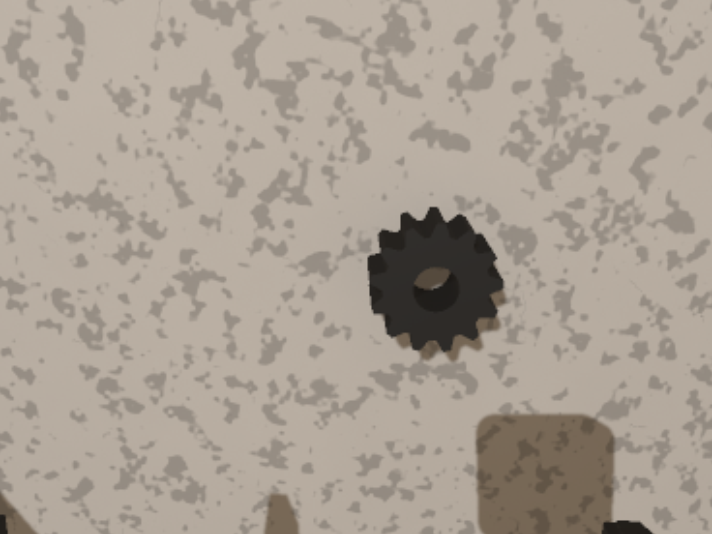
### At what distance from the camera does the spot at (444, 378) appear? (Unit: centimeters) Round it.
About 29 cm.

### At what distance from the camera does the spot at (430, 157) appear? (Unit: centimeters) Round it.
About 27 cm.

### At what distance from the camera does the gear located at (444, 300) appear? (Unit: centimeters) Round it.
About 27 cm.

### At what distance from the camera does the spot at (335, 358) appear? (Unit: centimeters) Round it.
About 29 cm.

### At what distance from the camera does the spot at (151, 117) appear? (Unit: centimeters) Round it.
About 26 cm.

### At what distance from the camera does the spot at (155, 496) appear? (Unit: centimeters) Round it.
About 30 cm.

